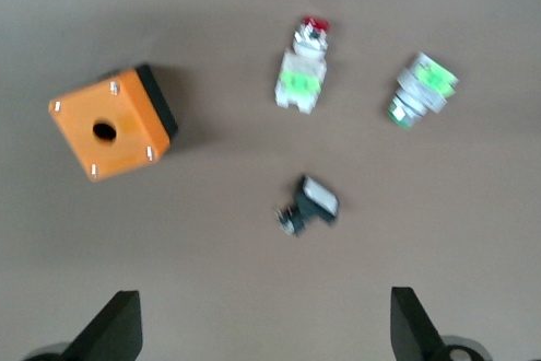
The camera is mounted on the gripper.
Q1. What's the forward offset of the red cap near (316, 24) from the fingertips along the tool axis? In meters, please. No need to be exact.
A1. about 0.22 meters

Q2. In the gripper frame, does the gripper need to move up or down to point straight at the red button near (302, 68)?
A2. up

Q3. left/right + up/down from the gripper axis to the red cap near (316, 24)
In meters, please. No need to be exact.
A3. right 0.03 meters / up 0.14 meters

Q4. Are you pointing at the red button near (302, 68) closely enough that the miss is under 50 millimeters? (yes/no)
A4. no

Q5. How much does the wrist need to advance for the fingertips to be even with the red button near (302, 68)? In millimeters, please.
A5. about 222 millimeters

